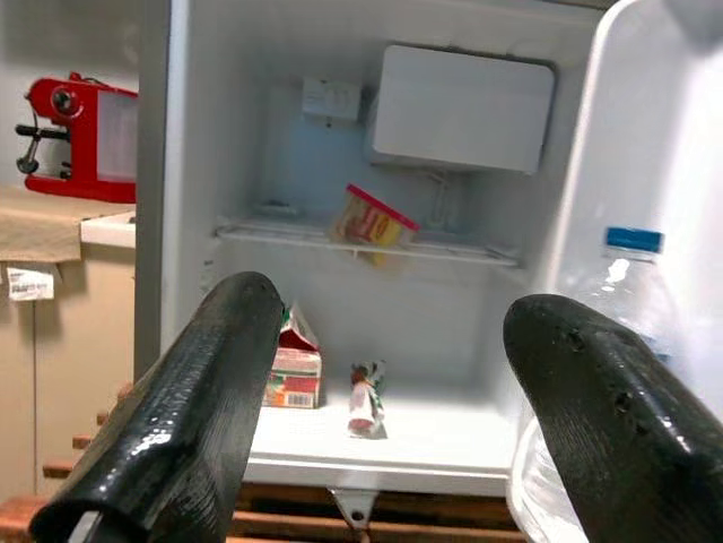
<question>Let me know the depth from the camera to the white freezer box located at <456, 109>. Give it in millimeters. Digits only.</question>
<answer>445</answer>
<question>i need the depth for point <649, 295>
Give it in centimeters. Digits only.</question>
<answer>26.6</answer>
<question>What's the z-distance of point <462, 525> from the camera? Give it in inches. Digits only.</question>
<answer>16.4</answer>
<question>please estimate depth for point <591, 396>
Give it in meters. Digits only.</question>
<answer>0.070</answer>
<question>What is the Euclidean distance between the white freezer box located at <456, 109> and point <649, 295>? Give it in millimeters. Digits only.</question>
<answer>258</answer>
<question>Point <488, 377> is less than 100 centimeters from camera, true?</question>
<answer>yes</answer>
